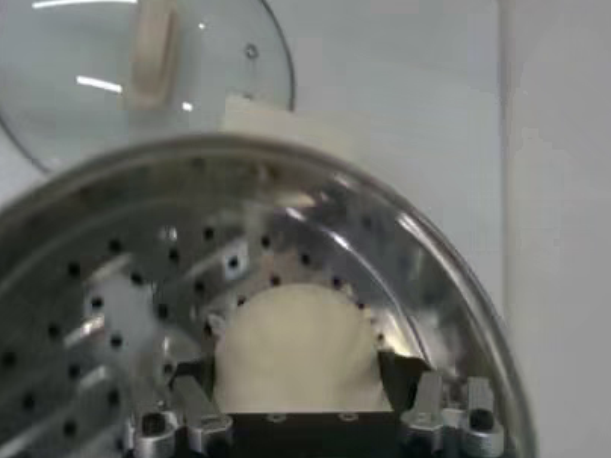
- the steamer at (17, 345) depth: 0.24m
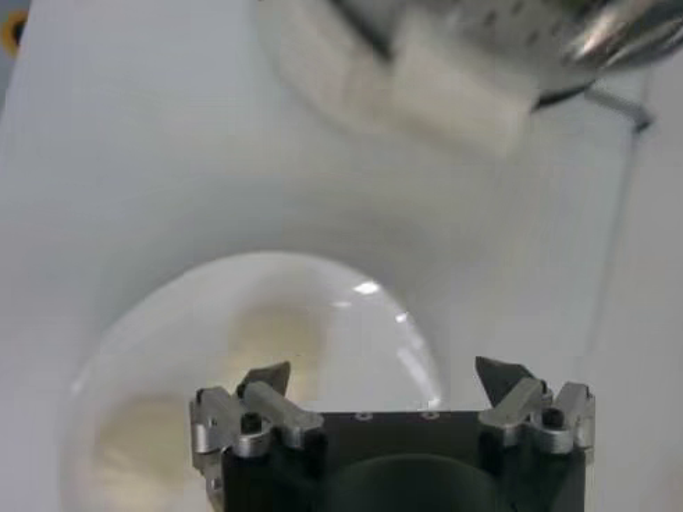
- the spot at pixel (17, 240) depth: 0.34m
